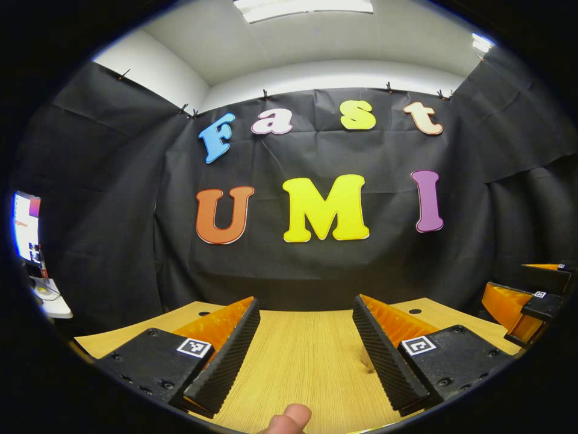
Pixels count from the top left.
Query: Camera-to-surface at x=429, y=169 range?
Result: 45.8 cm
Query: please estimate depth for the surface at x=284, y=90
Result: 72.2 cm
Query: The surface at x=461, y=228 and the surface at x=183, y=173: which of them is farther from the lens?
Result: the surface at x=183, y=173
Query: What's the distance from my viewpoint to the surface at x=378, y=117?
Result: 50.2 cm
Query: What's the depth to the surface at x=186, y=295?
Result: 59.4 cm
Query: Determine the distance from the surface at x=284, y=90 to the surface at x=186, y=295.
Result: 106.5 cm
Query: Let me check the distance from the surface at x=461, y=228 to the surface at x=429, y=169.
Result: 23.2 cm
